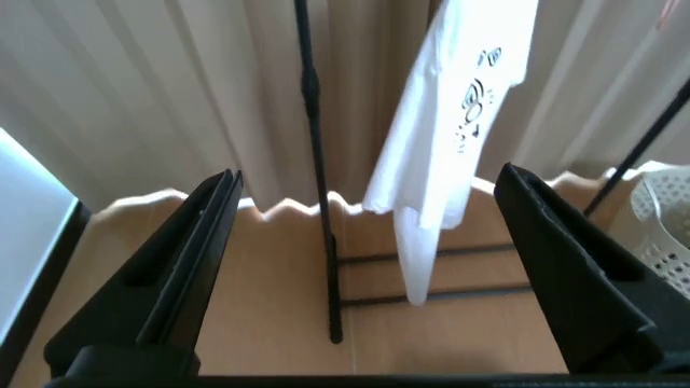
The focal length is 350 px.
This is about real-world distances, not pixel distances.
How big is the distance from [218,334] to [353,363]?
18.67 inches

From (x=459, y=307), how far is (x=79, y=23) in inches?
56.38

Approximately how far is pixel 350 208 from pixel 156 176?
80.3 cm

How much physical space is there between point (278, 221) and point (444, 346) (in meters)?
0.804

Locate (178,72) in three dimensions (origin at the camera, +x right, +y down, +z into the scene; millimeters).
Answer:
(-499, -370, 1041)

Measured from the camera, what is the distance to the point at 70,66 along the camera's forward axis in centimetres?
101.4

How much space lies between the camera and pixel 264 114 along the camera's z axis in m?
1.176

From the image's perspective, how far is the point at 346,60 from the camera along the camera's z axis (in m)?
1.040

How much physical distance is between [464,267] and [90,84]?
55.26 inches

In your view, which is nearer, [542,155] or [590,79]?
[590,79]

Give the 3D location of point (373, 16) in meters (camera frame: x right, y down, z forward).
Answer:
(0.079, -0.486, 0.943)

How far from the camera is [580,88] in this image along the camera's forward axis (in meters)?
1.145

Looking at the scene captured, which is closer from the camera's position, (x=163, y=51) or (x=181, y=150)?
(x=163, y=51)

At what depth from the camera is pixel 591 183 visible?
153.0 cm

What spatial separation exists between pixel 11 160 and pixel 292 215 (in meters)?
1.041

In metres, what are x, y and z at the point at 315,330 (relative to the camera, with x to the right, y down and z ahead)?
(-0.099, 0.461, 1.191)

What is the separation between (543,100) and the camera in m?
1.177

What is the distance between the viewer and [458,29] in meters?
0.495

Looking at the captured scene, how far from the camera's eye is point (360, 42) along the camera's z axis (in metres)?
0.998

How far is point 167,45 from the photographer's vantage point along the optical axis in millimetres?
976

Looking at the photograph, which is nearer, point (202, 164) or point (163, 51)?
point (163, 51)
